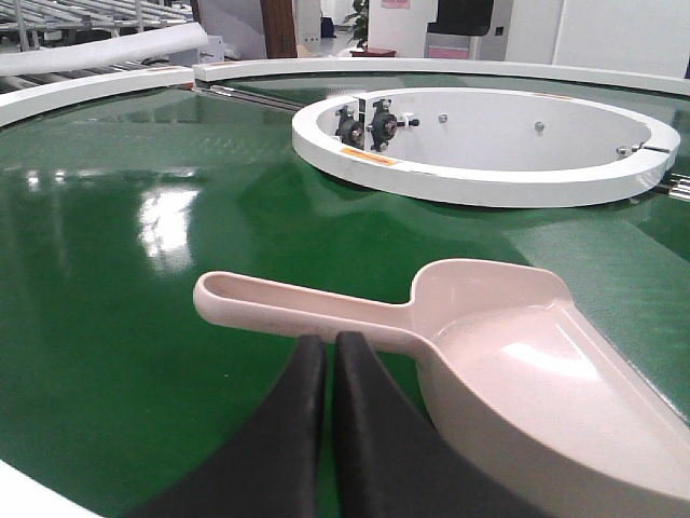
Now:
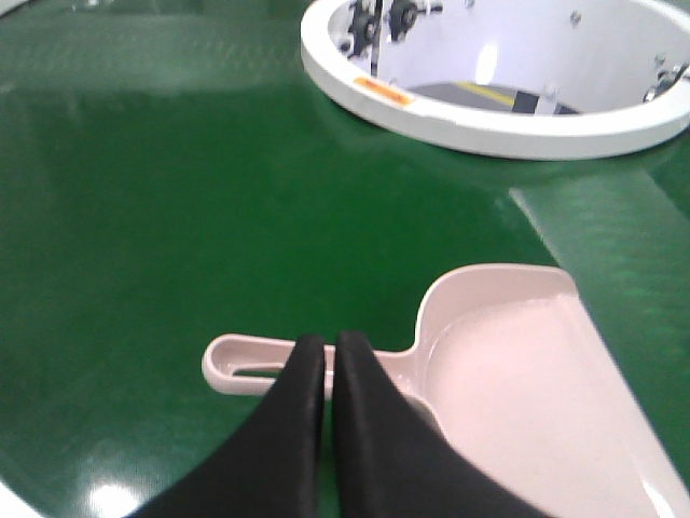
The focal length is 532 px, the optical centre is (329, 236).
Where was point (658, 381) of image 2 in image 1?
[669, 369]
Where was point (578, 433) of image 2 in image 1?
[594, 410]
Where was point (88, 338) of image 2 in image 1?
[71, 342]
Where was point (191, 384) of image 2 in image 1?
[176, 378]
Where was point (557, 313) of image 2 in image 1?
[556, 317]
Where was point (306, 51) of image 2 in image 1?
[297, 134]
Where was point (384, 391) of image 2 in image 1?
on the gripper
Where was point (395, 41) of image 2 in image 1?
[378, 149]
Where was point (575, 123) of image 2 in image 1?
[548, 175]
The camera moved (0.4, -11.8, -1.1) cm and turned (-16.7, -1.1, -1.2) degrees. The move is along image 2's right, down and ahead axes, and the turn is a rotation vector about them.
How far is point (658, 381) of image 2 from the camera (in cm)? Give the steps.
Same point in image 1: (669, 369)
Lens distortion: small
Corrected for the turn = (669, 369) rotated by (16.7, 1.1, 1.2) degrees = (672, 219)
Shift in y = 219 − 381 = -162 px
Pixels from centre = 219 − 236 = -17 px
Depth = (focal length × move down − pixels from centre × move ahead) ÷ shift = (532 × (-11.8) − (-17) × (-1.1)) ÷ (-162) = (-6277.6 − 18.7) ÷ (-162) = -6296.3 ÷ (-162) = 38.9 cm
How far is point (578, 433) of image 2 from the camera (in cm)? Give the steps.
Same point in image 1: (594, 410)
Lens distortion: small
Corrected for the turn = (594, 410) rotated by (16.7, 1.1, 1.2) degrees = (591, 255)
Shift in y = 255 − 433 = -178 px
Pixels from centre = 255 − 236 = 19 px
Depth = (focal length × move down − pixels from centre × move ahead) ÷ shift = (532 × (-11.8) − 19 × (-1.1)) ÷ (-178) = (-6277.6 − (-20.9)) ÷ (-178) = -6256.7 ÷ (-178) = 35.1 cm
